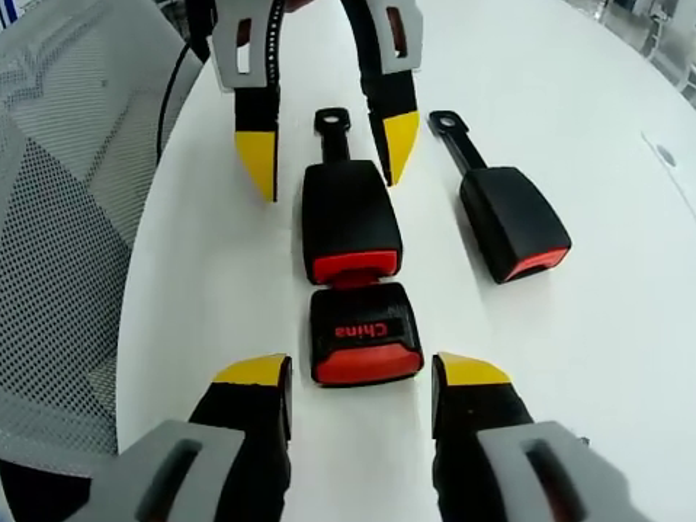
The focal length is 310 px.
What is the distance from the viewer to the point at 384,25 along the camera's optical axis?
0.341 feet

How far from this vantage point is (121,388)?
5.18 inches

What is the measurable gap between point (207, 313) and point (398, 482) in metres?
0.133

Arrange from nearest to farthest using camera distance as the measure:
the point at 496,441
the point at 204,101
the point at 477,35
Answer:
the point at 496,441 → the point at 204,101 → the point at 477,35

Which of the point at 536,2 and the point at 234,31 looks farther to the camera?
the point at 536,2

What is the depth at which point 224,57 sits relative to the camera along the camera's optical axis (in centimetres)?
10.2

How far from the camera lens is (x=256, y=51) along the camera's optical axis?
0.337 feet

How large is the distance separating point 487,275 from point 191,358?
0.172 meters

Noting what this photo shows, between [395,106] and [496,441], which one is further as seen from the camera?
[395,106]

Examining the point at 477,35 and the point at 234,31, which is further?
the point at 477,35

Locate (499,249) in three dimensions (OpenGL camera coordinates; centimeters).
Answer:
(8.2, 0.5, -15.3)

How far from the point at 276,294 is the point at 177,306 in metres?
0.060

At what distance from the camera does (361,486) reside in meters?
0.118

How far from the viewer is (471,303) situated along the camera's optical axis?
0.161 m

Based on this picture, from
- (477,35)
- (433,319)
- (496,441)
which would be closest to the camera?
(496,441)

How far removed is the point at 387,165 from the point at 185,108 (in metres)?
0.221

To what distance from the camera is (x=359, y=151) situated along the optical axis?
0.208 meters

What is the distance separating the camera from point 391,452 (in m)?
0.126

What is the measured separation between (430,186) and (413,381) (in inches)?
4.87

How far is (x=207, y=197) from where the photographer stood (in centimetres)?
19.4

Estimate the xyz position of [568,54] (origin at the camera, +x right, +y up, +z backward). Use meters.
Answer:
(0.353, 0.311, -0.307)

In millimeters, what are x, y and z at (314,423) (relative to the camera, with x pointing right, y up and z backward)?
(-16, -79, -133)

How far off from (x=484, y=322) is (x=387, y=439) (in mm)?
81
